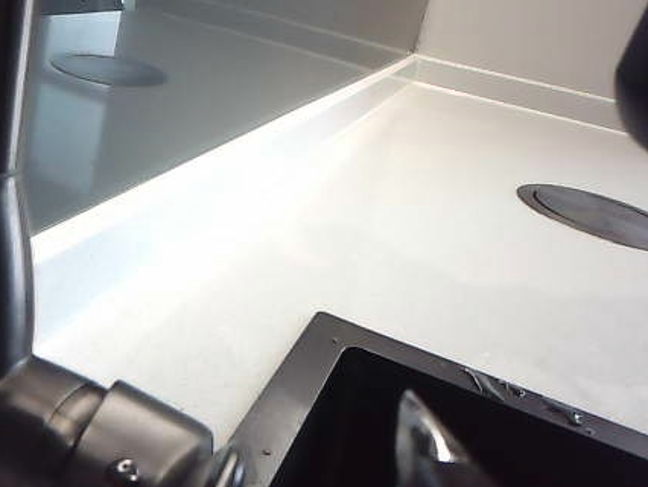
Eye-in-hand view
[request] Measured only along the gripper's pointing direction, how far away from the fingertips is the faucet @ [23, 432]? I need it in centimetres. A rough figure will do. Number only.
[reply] 5
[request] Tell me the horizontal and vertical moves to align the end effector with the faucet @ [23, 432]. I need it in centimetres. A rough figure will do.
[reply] left by 4, down by 6
